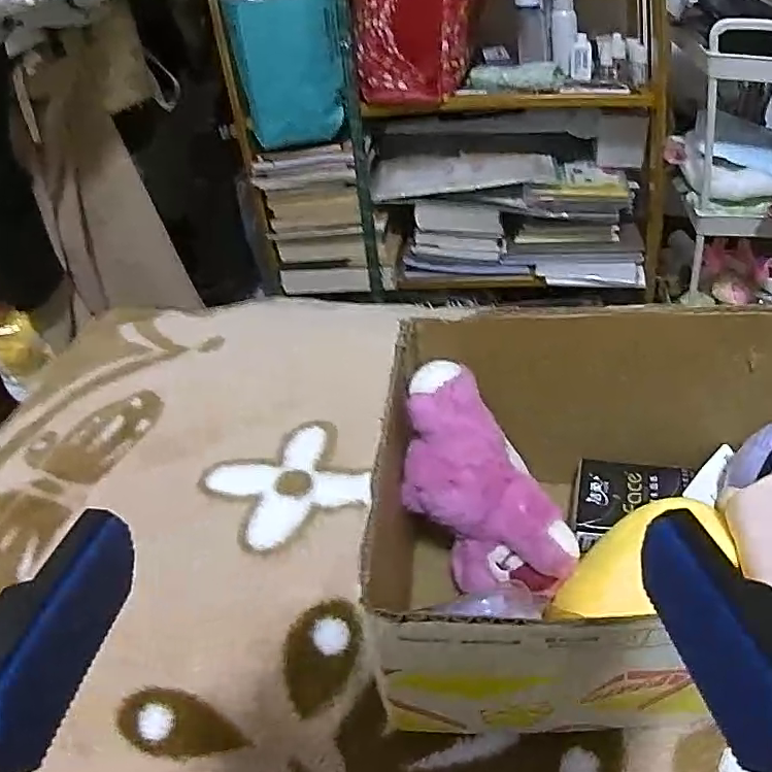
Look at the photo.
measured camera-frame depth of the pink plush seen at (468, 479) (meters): 0.23
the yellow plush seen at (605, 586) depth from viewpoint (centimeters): 22
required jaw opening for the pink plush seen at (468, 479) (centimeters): 4
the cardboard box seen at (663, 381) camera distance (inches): 11
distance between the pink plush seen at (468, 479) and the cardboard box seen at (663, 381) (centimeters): 11
